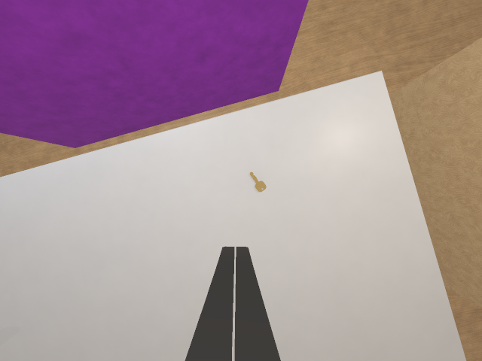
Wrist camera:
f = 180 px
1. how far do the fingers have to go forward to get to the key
26.7 centimeters.
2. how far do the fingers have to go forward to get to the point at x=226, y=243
25.5 centimeters.
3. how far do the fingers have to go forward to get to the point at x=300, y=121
28.5 centimeters.
